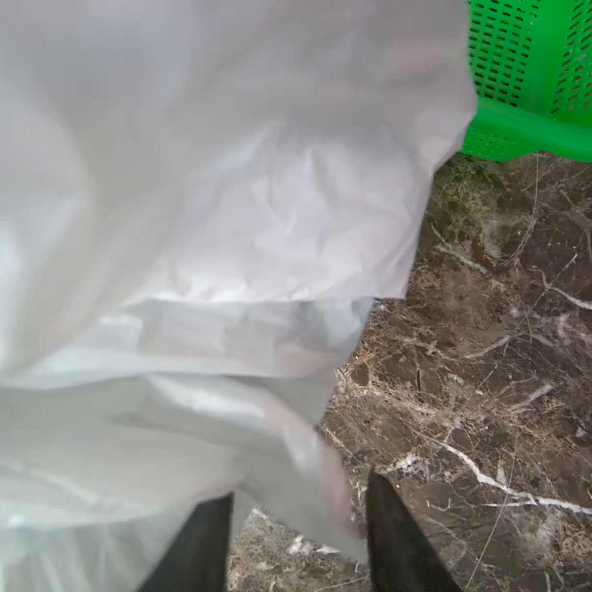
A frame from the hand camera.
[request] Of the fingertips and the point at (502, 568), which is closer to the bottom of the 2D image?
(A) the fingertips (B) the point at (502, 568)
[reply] (B) the point at (502, 568)
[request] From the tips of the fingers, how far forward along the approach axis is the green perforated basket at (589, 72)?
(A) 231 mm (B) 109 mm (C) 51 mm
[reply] (A) 231 mm
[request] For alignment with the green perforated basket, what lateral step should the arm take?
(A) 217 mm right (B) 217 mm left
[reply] (A) 217 mm right
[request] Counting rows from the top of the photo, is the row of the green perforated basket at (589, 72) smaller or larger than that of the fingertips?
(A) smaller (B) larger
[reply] (A) smaller
